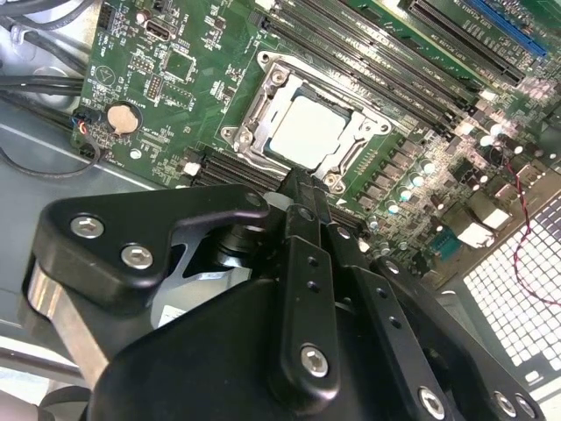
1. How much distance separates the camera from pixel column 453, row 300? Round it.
The camera is 0.27 m from pixel column 453, row 300.
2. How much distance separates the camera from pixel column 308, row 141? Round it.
The camera is 0.24 m from pixel column 308, row 141.
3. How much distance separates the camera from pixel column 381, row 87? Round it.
The camera is 0.22 m from pixel column 381, row 87.
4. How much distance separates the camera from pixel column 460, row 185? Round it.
The camera is 0.27 m from pixel column 460, row 185.
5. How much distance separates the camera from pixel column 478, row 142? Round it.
The camera is 0.25 m from pixel column 478, row 142.
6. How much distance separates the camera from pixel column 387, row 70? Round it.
The camera is 0.22 m from pixel column 387, row 70.
